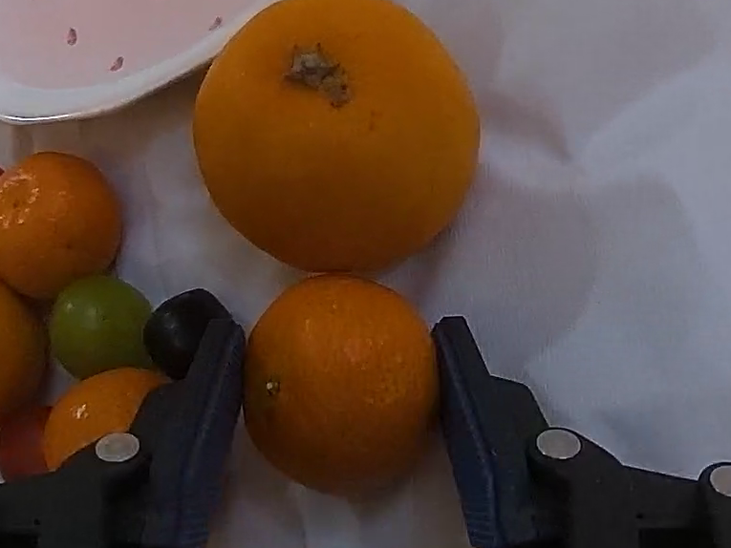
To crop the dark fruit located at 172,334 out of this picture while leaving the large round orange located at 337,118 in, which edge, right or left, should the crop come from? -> Left
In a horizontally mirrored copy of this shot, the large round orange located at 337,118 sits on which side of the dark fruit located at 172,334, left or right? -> Left
